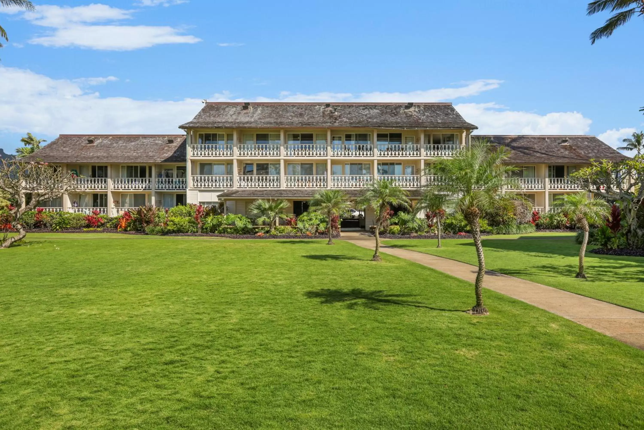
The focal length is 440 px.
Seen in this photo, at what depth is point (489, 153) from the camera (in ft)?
28.9

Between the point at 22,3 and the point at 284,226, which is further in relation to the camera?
the point at 284,226

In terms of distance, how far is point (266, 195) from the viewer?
113ft

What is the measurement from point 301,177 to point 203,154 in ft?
27.1

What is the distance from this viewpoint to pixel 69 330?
8008 millimetres

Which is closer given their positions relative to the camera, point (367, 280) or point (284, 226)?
point (367, 280)

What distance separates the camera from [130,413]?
4.99m

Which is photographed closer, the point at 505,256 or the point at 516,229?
the point at 505,256

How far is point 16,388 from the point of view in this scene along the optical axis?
18.3ft

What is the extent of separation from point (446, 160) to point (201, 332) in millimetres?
5703

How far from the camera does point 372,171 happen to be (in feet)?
121

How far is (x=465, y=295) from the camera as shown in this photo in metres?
10.8

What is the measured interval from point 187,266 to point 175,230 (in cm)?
1658

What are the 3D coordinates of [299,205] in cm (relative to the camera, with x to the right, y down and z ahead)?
(-189, -81, 3662)

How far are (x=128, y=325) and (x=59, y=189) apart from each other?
66.7 ft

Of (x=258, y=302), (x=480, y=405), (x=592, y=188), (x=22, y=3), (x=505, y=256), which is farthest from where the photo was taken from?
(x=592, y=188)

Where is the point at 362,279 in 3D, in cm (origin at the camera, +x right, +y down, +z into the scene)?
(120, 191, 1314)

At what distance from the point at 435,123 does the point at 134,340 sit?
108ft

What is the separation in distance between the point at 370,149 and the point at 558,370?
31.5 metres

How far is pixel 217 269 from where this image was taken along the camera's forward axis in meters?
15.1

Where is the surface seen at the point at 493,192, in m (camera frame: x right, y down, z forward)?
(3.40, -0.45, 8.77)

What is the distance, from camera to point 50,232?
3406cm

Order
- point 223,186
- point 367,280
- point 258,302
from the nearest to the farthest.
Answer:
1. point 258,302
2. point 367,280
3. point 223,186
